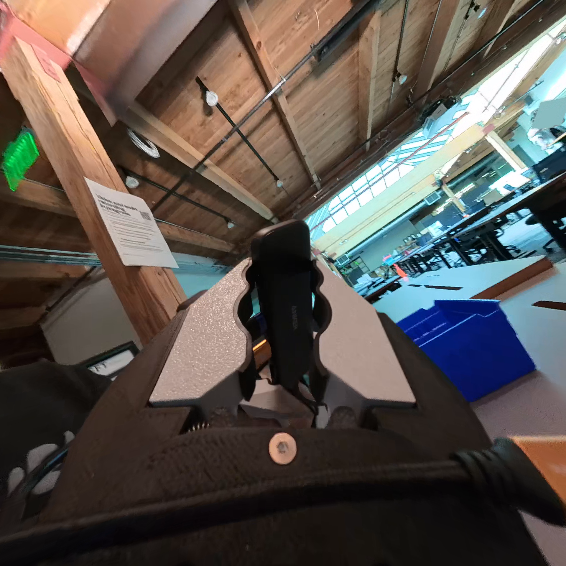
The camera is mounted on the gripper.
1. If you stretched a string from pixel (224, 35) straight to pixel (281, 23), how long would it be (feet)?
2.0
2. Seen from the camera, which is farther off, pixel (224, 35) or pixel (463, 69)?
pixel (463, 69)
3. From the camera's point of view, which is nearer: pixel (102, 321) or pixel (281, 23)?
pixel (281, 23)
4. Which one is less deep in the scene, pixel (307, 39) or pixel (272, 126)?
pixel (307, 39)
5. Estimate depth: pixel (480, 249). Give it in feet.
12.9
